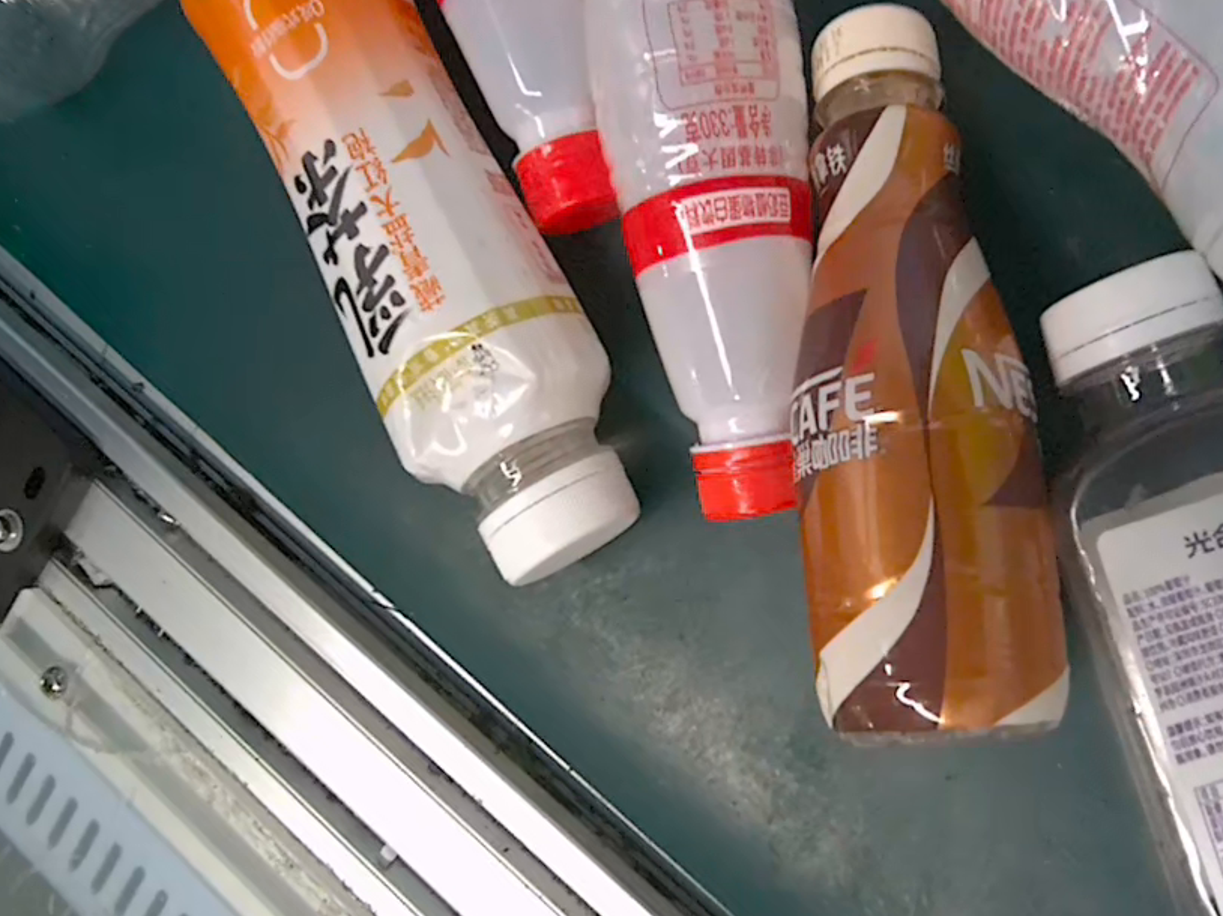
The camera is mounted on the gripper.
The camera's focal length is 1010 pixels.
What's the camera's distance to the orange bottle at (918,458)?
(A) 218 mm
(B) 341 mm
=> A
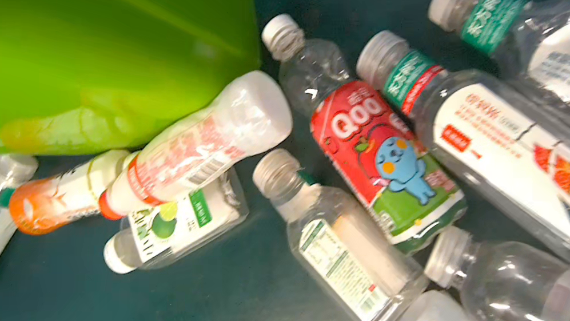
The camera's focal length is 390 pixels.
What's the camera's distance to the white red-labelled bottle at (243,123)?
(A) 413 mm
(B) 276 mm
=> B
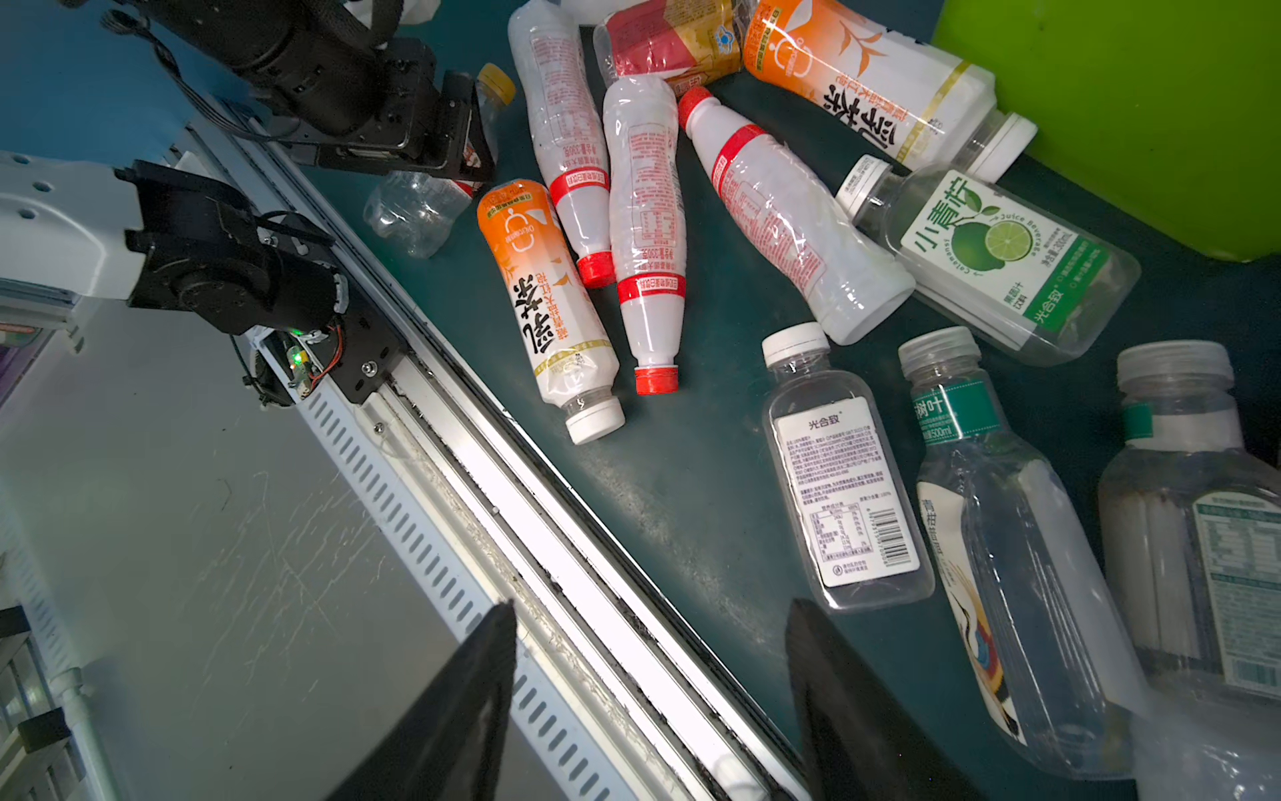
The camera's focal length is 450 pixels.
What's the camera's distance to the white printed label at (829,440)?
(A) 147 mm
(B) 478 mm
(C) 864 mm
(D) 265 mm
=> D
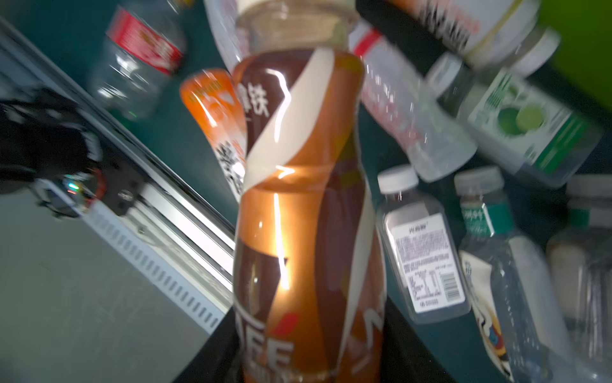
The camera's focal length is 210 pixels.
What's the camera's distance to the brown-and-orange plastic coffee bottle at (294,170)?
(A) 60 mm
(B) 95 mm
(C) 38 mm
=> A
